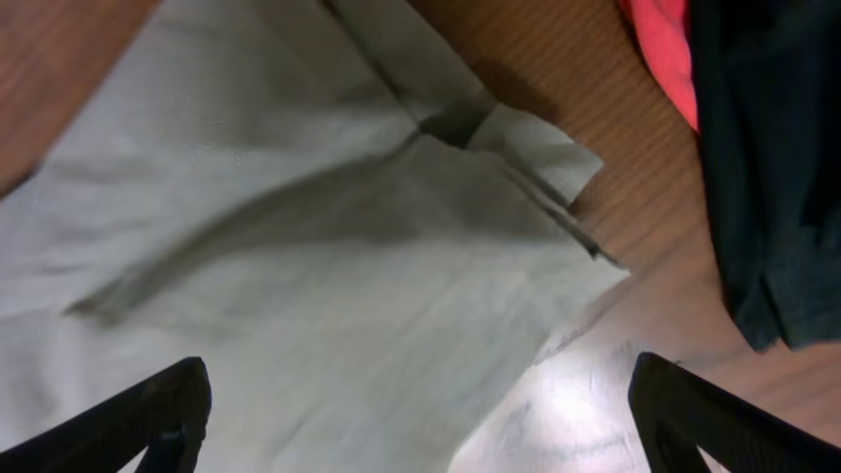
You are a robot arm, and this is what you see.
where's the navy garment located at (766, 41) from the tool tip, lateral vertical and depth
(Unit: cm)
12 centimeters to the right, then 7 centimeters up, then 9 centimeters forward

